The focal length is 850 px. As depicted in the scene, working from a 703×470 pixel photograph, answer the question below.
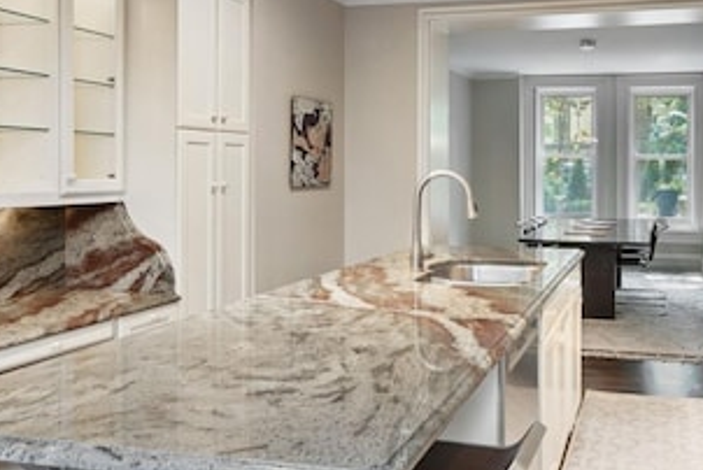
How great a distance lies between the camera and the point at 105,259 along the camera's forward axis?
407 centimetres

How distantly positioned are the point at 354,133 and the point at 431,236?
0.88 m

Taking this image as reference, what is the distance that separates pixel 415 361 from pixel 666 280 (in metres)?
9.09

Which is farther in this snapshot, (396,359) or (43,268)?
(43,268)

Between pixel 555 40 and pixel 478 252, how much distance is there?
4770 millimetres

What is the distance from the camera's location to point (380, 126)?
228 inches

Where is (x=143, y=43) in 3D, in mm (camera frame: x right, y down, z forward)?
(-951, -887, 4037)

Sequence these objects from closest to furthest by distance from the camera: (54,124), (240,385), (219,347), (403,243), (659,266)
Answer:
(240,385) → (219,347) → (54,124) → (403,243) → (659,266)

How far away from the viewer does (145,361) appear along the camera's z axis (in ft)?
5.77

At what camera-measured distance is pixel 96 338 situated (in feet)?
11.3

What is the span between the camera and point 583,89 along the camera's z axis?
11.2m

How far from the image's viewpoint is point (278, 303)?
8.34 ft

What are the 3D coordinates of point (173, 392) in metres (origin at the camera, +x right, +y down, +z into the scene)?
(-0.30, 0.27, 1.49)

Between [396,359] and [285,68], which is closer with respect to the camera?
[396,359]

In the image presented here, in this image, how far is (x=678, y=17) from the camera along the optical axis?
5.23m

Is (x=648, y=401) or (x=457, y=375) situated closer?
(x=457, y=375)

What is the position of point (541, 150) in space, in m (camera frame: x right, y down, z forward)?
(2.60, -1.16, 11.45)

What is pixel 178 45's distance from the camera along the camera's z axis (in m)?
3.99

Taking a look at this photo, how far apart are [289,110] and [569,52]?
4.98 metres

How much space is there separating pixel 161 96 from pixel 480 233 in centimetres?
826

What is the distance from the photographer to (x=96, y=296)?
3857 millimetres

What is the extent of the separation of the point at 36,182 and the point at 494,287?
191cm

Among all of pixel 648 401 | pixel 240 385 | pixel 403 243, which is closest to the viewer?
pixel 240 385
